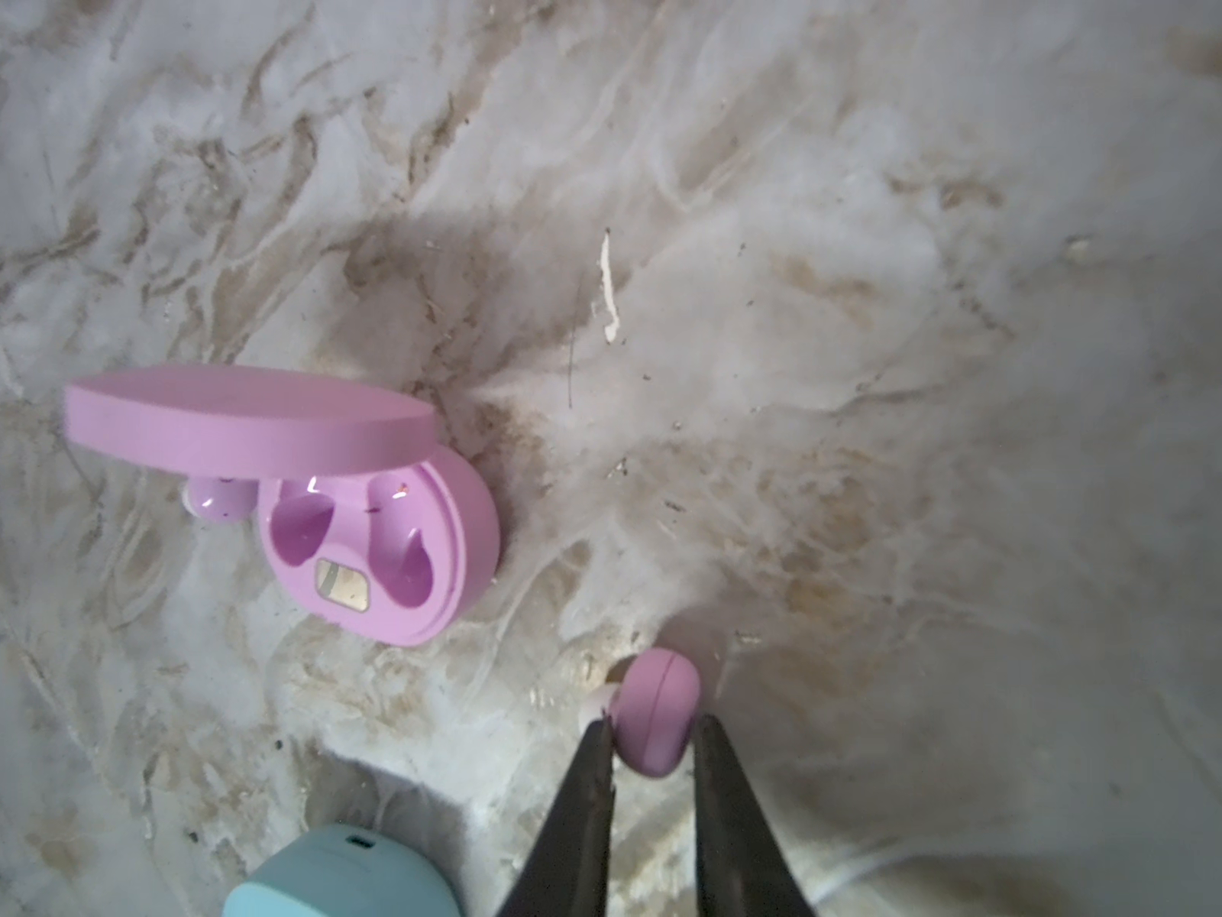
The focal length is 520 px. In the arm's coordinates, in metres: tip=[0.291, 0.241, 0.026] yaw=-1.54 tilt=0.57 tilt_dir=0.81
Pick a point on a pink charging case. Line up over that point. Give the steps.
Pink charging case: pixel (316, 450)
Going straight down, the gripper lands at: (646, 747)
Error right in the image ≈ -0.033 m
Error up in the image ≈ 0.053 m
Image right, in the arm's axes = (cos(yaw), sin(yaw)) = (cos(-1.54), sin(-1.54)) = (0.031, -1.000)
Image up, in the arm's axes = (-sin(yaw), cos(yaw)) = (1.000, 0.031)
Move = error right × image right + error up × image up = -0.033 × (0.031, -1.000) + 0.053 × (1.000, 0.031) = (0.052, 0.035) m
Goal = tip + move = (0.291, 0.241) + (0.052, 0.035) = (0.343, 0.276) m
Distance to move = √(0.052² + 0.035²) = 0.063 m
Already lined up (within 0.02 m)? 0.063 ≥ 0.02, so no
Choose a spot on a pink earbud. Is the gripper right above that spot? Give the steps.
Pink earbud: pixel (214, 498)
Going straight down, the gripper lands at: (646, 747)
Error right in the image ≈ -0.118 m
Error up in the image ≈ 0.038 m
Image right, in the arm's axes = (cos(yaw), sin(yaw)) = (cos(-1.54), sin(-1.54)) = (0.031, -1.000)
Image up, in the arm's axes = (-sin(yaw), cos(yaw)) = (1.000, 0.031)
Move = error right × image right + error up × image up = -0.118 × (0.031, -1.000) + 0.038 × (1.000, 0.031) = (0.034, 0.119) m
Goal = tip + move = (0.291, 0.241) + (0.034, 0.119) = (0.325, 0.360) m
Distance to move = √(0.034² + 0.119²) = 0.124 m
Lined up (within 0.02 m)? 0.124 ≥ 0.02, so no
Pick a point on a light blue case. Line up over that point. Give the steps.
Light blue case: pixel (341, 873)
Going straight down, the gripper lands at: (646, 747)
Error right in the image ≈ -0.076 m
Error up in the image ≈ -0.045 m
Image right, in the arm's axes = (cos(yaw), sin(yaw)) = (cos(-1.54), sin(-1.54)) = (0.031, -1.000)
Image up, in the arm's axes = (-sin(yaw), cos(yaw)) = (1.000, 0.031)
Move = error right × image right + error up × image up = -0.076 × (0.031, -1.000) + (-0.045) × (1.000, 0.031) = (-0.047, 0.075) m
Goal = tip + move = (0.291, 0.241) + (-0.047, 0.075) = (0.244, 0.316) m
Distance to move = √((-0.047)² + 0.075²) = 0.089 m
Already lined up (within 0.02 m)? 0.089 ≥ 0.02, so no
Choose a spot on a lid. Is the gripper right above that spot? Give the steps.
Lid: pixel (209, 422)
Going straight down, the gripper lands at: (646, 747)
Error right in the image ≈ -0.042 m
Error up in the image ≈ 0.056 m
Image right, in the arm's axes = (cos(yaw), sin(yaw)) = (cos(-1.54), sin(-1.54)) = (0.031, -1.000)
Image up, in the arm's axes = (-sin(yaw), cos(yaw)) = (1.000, 0.031)
Move = error right × image right + error up × image up = -0.042 × (0.031, -1.000) + 0.056 × (1.000, 0.031) = (0.055, 0.044) m
Goal = tip + move = (0.291, 0.241) + (0.055, 0.044) = (0.346, 0.285) m
Distance to move = √(0.055² + 0.044²) = 0.070 m
Lined up (within 0.02 m)? 0.070 ≥ 0.02, so no
